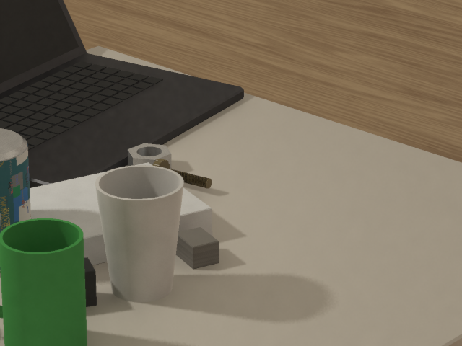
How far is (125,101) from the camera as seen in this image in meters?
1.91

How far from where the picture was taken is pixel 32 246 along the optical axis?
1.44 metres

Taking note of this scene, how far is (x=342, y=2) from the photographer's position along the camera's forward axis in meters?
4.60

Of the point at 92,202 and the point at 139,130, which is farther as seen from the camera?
the point at 139,130

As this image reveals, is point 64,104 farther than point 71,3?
No

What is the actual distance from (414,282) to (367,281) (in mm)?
40

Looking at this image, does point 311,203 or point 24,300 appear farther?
point 311,203

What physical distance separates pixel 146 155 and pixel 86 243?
0.23 meters

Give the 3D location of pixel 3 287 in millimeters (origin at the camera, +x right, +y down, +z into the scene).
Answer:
(-177, 89, 1405)

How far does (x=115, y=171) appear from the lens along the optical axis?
151.7 cm

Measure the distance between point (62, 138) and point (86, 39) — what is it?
255.0cm

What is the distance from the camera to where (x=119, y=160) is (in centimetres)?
176.3

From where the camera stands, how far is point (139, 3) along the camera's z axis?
180.80 inches

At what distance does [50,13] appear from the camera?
6.632 ft

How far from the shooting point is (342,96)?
3982 mm

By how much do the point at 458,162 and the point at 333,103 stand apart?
2161mm

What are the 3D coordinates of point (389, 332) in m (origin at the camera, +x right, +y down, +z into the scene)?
(0.128, 0.129, 1.459)
